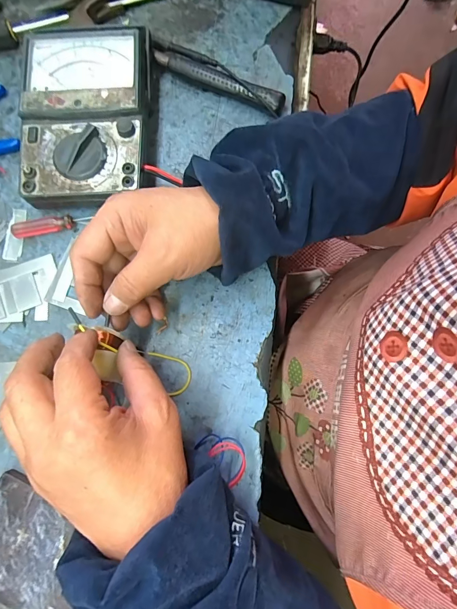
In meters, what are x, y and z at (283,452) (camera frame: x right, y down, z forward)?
(0.056, 0.151, 0.358)

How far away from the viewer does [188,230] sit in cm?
24.0

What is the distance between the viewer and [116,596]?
17.9cm

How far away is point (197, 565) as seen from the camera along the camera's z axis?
0.193 m

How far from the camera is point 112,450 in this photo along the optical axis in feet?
0.629

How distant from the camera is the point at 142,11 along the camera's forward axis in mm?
398

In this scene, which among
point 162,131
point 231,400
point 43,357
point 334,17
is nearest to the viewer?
point 43,357

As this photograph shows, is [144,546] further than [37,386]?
No

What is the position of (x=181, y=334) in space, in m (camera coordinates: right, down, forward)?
(-0.043, 0.028, 0.318)

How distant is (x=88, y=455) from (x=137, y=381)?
0.060m

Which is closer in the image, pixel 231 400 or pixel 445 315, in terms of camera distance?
pixel 445 315

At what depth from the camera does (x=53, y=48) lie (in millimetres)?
335

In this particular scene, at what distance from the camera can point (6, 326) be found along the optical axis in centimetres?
32.4

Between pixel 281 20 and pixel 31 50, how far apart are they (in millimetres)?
266

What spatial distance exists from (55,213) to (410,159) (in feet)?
1.107

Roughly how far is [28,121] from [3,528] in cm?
34.8

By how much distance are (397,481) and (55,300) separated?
30.4cm

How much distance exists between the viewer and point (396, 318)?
0.194 meters

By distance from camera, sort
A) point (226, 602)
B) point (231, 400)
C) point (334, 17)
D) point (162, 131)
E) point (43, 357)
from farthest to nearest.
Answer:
point (334, 17) → point (162, 131) → point (231, 400) → point (43, 357) → point (226, 602)

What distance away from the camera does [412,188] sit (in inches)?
12.01

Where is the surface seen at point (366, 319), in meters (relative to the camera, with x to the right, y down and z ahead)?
(0.087, 0.010, 0.222)

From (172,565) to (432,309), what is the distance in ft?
0.615

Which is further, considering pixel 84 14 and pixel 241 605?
pixel 84 14
